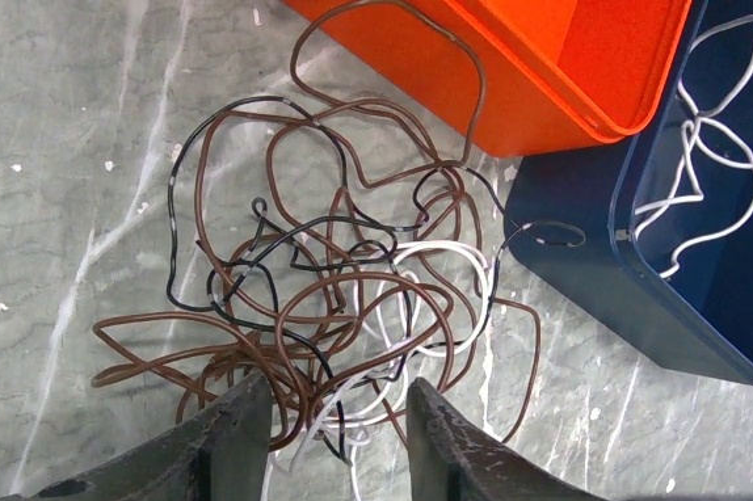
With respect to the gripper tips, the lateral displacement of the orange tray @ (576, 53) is 4 inches to the right.
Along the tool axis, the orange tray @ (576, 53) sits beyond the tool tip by 6 inches.
